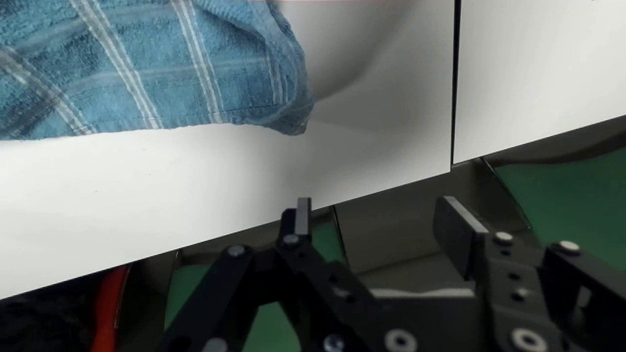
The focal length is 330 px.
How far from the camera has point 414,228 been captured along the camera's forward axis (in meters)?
1.078

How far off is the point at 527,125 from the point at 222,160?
1.081 ft

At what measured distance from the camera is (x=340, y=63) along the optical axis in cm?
28.2

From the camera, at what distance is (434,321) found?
0.272 ft

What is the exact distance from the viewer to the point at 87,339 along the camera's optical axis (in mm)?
742

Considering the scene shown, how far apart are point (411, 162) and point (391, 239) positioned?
78.9 cm

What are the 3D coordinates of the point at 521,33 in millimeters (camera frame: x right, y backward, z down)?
(181, -283, -121)

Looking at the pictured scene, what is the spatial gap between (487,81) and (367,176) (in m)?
0.152

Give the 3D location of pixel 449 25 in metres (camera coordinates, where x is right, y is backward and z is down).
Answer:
(0.114, -0.270, -0.121)

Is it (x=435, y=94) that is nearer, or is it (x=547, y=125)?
(x=435, y=94)

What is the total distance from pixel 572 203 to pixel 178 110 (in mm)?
790

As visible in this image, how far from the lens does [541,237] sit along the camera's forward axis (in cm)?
65.7

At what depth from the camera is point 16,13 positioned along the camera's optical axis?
0.194 meters

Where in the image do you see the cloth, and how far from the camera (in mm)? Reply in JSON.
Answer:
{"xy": [196, 68], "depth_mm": 268}

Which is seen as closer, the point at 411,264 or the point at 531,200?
the point at 531,200

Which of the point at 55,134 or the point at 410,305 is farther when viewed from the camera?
the point at 55,134

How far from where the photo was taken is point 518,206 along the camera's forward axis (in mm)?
709

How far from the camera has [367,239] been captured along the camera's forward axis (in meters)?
1.100
